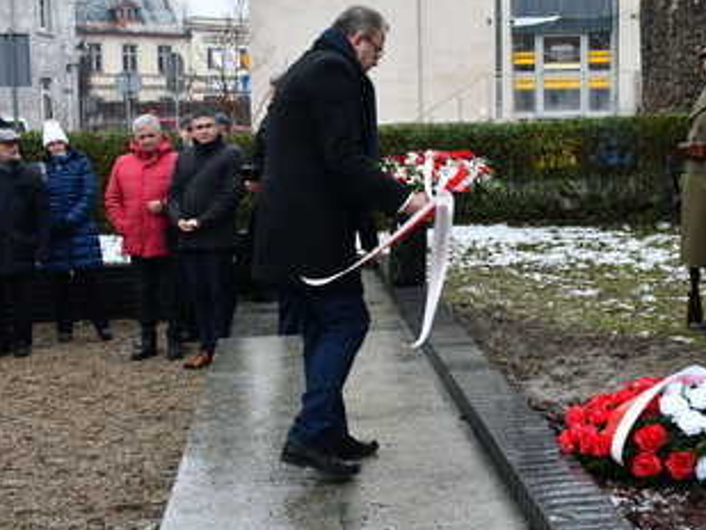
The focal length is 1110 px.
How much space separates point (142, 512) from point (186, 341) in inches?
158

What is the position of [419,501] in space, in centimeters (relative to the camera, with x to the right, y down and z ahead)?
(27, 94, 441)

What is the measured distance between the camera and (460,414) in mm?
5690

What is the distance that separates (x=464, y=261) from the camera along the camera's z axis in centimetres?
1254

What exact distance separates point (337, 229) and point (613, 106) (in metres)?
25.2

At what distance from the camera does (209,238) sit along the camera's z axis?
8.28m

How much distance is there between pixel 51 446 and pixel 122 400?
1031 millimetres

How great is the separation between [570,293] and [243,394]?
4.47 m

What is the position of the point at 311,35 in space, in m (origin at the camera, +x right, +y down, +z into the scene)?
(-1.13, -6.42, 30.95)

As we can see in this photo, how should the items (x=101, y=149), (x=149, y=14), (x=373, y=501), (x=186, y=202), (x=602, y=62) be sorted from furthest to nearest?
(x=149, y=14), (x=602, y=62), (x=101, y=149), (x=186, y=202), (x=373, y=501)

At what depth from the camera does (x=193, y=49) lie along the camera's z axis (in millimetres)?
73666

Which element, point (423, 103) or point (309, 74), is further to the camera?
point (423, 103)

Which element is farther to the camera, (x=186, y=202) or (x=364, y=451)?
(x=186, y=202)

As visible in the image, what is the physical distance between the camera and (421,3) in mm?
29691

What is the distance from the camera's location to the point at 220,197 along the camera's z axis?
8270 millimetres

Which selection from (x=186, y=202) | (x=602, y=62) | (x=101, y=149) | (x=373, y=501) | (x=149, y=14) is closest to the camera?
(x=373, y=501)

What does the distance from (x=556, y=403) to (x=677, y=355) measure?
135 centimetres

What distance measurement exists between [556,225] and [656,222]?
1.45m

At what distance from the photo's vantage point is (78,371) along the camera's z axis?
28.4 feet

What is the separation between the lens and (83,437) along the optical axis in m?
6.72

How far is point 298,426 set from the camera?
480 cm

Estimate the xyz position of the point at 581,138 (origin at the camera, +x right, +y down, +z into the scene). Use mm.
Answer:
(3329, -1849, 15833)

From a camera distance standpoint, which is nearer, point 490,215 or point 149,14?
point 490,215
